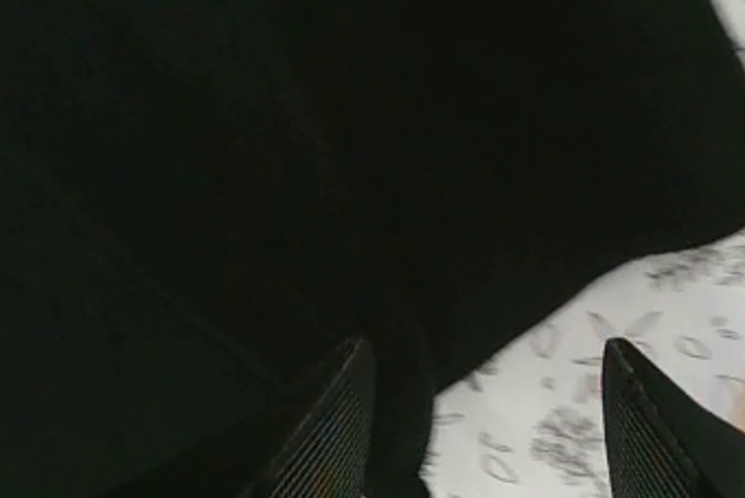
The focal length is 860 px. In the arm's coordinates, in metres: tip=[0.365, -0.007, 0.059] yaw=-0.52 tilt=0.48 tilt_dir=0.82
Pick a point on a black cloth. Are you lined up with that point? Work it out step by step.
Black cloth: pixel (237, 40)
Where the gripper would land: (464, 257)
Offset right in the picture ≈ -0.043 m
Offset up in the picture ≈ 0.048 m
Picture right, in the arm's axes = (cos(yaw), sin(yaw)) = (cos(-0.52), sin(-0.52)) = (0.868, -0.497)
Picture up, in the arm's axes = (-sin(yaw), cos(yaw)) = (0.497, 0.868)
Move = offset right * picture right + offset up * picture up = -0.043 * (0.868, -0.497) + 0.048 * (0.497, 0.868) = (-0.013, 0.063) m
New position = tip + move = (0.365, -0.007) + (-0.013, 0.063) = (0.352, 0.056) m
Length of the move = sqrt((-0.013)^2 + 0.063^2) = 0.064 m
Lined up (within 0.02 m)? 0.064 >= 0.02, so no
